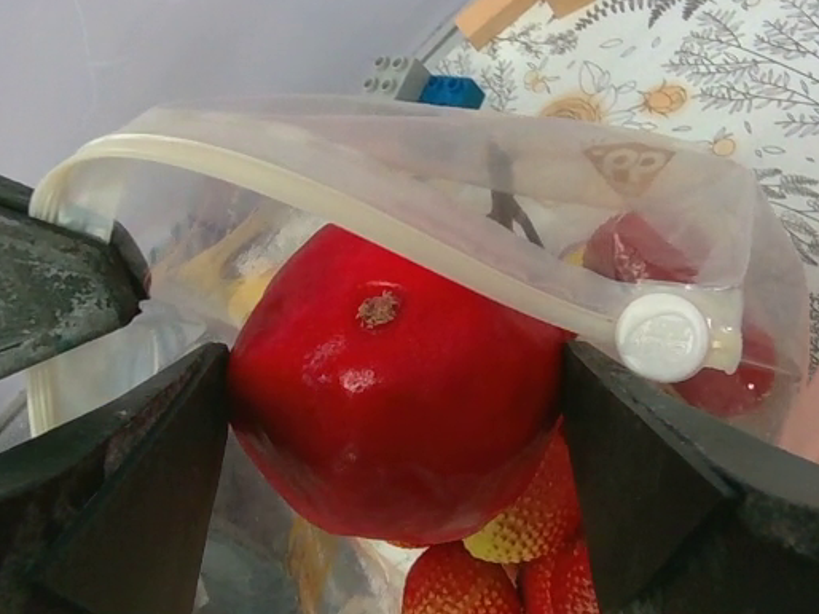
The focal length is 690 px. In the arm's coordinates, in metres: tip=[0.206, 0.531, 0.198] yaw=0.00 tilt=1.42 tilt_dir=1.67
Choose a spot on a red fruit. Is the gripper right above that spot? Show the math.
Red fruit: at (394, 377)
Spot straight below the gripper: (394, 358)
Error right in the image: about 0.016 m
Error up in the image: about -0.015 m
Image right, in the arm's axes = (cos(yaw), sin(yaw)) = (cos(0.00), sin(0.00)) = (1.000, 0.000)
Image up, in the arm's axes = (-sin(yaw), cos(yaw)) = (0.000, 1.000)
Move = error right * image right + error up * image up = 0.016 * (1.000, 0.000) + (-0.015) * (0.000, 1.000) = (0.016, -0.015) m
New position = tip + move = (0.206, 0.531) + (0.016, -0.015) = (0.222, 0.516) m
Distance to move = sqrt(0.016^2 + (-0.015)^2) = 0.022 m
Lined up (within 0.02 m)? 0.022 >= 0.02, so no
